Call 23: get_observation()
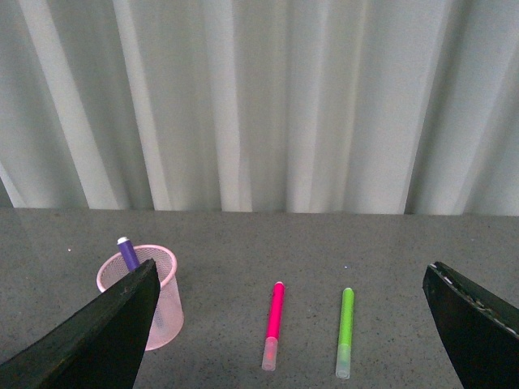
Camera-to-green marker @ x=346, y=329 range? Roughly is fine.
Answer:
40 centimetres
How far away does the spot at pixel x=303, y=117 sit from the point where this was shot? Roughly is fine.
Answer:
57 centimetres
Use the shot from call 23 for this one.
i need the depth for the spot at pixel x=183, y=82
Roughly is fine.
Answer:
58 centimetres
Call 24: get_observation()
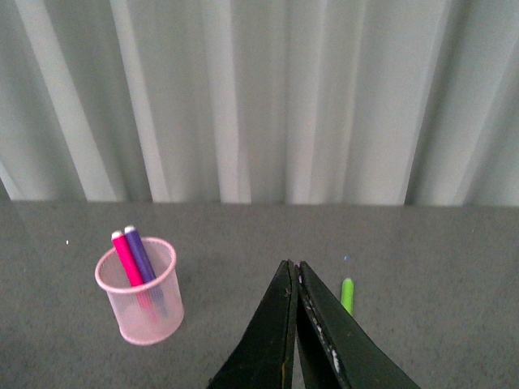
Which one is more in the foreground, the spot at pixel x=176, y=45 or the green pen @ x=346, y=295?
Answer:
the green pen @ x=346, y=295
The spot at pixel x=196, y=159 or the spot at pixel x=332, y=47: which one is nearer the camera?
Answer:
the spot at pixel x=332, y=47
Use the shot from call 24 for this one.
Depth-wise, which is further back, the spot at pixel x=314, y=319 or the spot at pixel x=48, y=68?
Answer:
the spot at pixel x=48, y=68
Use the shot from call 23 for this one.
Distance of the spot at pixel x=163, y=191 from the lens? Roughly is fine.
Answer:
65 centimetres
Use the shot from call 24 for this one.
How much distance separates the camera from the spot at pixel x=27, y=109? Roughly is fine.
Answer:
60 centimetres
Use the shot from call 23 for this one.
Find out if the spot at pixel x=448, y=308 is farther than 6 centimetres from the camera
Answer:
yes
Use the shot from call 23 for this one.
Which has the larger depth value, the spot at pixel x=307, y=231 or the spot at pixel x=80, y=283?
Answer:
the spot at pixel x=307, y=231
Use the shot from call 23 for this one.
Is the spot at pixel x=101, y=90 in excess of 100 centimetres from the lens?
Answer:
no
